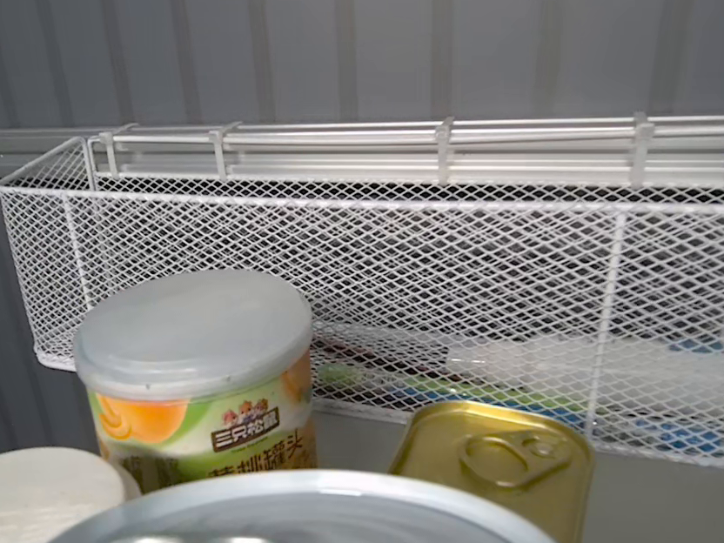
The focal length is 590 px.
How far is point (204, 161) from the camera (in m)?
0.384
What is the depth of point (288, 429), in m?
0.179
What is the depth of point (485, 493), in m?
0.167
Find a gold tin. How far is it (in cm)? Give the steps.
Position in the image: (501, 454)
Edge pixels: (411, 417), (587, 500)
Apparent size = sqrt((587 - 411)^2 + (500 - 417)^2) = 195 px
Physical size: about 5.8 cm
Depth = focal length * physical size / apparent size = 590 * 5.8 / 195 = 17.5 cm
